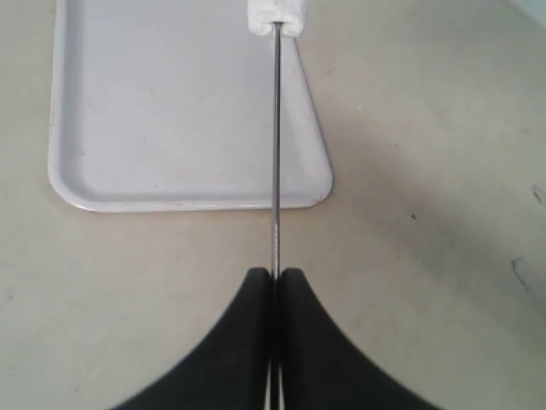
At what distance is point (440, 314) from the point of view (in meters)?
0.308

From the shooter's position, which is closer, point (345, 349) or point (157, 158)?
point (345, 349)

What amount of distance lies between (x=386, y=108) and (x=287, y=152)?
5.13 inches

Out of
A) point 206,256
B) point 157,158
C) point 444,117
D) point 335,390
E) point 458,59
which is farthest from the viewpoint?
point 458,59

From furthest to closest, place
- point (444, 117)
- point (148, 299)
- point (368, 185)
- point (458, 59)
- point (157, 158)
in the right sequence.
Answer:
point (458, 59) → point (444, 117) → point (368, 185) → point (157, 158) → point (148, 299)

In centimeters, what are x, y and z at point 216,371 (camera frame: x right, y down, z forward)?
(-0.9, 3.0, 6.8)

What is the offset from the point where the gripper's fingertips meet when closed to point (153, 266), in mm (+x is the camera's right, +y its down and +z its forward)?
(-73, 17, 135)

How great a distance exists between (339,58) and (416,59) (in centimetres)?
10.4

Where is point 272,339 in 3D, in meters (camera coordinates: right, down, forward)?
(0.000, 0.038, 0.105)

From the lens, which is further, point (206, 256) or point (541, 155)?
point (541, 155)

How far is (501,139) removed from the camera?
44.4 centimetres

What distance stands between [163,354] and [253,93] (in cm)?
21.3

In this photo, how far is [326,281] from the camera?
29.0cm

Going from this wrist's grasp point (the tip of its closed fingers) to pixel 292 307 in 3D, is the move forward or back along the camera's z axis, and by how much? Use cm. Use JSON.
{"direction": "back", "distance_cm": 2.7}

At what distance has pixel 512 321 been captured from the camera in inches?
12.90

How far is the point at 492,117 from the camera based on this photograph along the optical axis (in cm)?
45.8

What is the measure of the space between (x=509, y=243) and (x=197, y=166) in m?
0.277

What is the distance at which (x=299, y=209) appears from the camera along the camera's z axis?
311 mm

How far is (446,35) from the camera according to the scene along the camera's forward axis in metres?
0.513

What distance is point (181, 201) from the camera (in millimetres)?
278

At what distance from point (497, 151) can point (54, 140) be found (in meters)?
0.401

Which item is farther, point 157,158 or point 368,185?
point 368,185

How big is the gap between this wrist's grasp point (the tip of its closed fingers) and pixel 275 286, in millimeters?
18

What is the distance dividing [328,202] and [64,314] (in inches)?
7.53

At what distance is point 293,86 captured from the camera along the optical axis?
37.0cm

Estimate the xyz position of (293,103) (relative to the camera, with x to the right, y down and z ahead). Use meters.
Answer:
(0.018, -0.070, 0.361)

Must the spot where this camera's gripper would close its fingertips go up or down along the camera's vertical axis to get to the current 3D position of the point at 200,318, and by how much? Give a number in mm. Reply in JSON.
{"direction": "down", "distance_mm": 46}
